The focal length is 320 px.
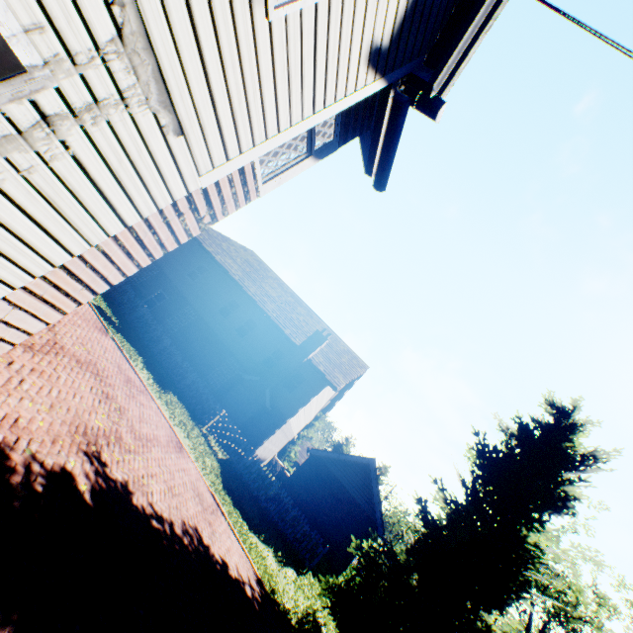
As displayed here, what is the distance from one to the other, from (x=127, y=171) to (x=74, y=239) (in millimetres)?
739

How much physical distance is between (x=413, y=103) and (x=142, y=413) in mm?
10887

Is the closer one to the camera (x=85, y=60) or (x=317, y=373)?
(x=85, y=60)

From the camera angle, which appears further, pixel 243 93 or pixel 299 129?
pixel 299 129

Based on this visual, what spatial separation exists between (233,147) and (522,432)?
15.7m

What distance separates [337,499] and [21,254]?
61.6ft

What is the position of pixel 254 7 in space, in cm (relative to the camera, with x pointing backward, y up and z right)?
(-240, 235, -47)

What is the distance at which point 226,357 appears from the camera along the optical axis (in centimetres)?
2084

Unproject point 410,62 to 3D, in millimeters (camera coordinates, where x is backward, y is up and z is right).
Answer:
(-4074, 3266, 1216)

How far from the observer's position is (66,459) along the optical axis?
5.38 metres

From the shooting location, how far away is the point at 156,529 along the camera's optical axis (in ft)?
21.4

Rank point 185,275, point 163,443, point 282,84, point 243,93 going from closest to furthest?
point 243,93
point 282,84
point 163,443
point 185,275

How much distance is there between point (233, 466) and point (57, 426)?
434 inches

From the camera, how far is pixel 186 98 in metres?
2.52

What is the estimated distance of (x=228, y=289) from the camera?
23047mm

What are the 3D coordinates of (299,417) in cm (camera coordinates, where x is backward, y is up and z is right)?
(-2183, -699, -119)

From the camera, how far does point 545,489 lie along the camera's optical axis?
1201cm

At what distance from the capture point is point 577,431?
13820 millimetres

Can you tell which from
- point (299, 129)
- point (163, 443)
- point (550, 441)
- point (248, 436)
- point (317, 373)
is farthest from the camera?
point (317, 373)

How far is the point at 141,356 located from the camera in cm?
1483

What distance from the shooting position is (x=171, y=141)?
267 centimetres

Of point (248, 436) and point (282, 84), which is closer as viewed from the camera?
point (282, 84)

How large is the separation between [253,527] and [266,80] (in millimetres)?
15086
